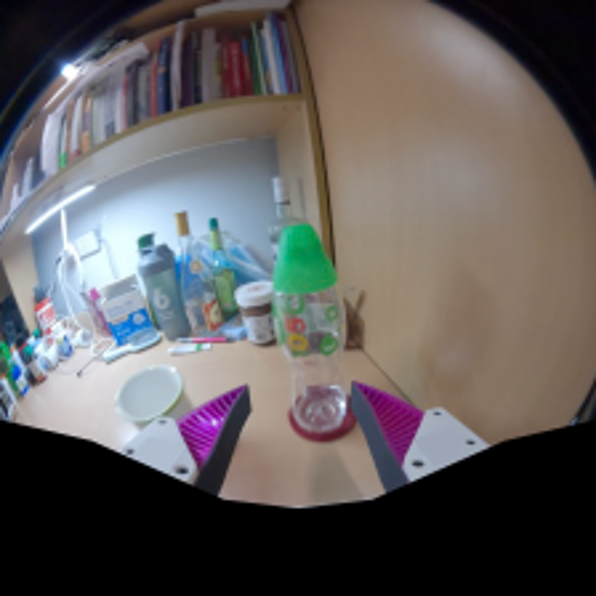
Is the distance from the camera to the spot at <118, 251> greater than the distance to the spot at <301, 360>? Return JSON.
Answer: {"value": true}
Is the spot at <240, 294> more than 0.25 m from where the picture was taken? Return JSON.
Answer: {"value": true}
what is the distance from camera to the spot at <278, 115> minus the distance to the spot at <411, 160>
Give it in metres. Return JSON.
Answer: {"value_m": 0.185}
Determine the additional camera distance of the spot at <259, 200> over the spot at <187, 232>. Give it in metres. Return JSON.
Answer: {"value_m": 0.299}
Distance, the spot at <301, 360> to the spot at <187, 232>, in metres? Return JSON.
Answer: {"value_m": 0.365}
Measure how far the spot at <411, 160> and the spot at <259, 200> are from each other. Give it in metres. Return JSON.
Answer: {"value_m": 0.611}
